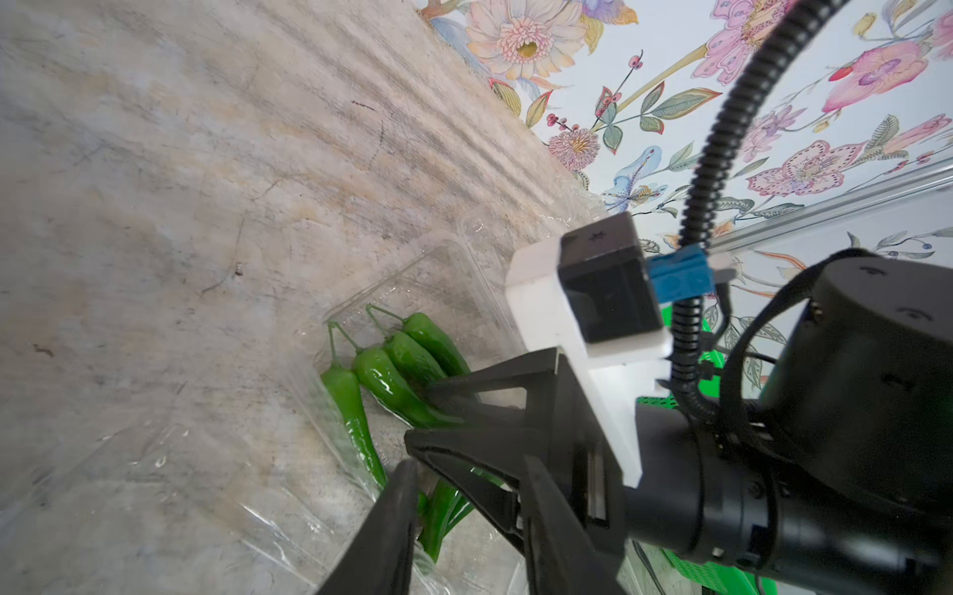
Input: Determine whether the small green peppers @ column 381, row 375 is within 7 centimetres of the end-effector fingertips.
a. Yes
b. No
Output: b
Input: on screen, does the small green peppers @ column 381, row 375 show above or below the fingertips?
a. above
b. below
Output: a
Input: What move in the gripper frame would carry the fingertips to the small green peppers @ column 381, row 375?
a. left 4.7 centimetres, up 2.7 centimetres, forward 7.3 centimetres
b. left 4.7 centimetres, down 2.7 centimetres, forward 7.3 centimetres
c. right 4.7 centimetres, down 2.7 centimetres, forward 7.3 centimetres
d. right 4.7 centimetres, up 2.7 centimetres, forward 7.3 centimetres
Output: b
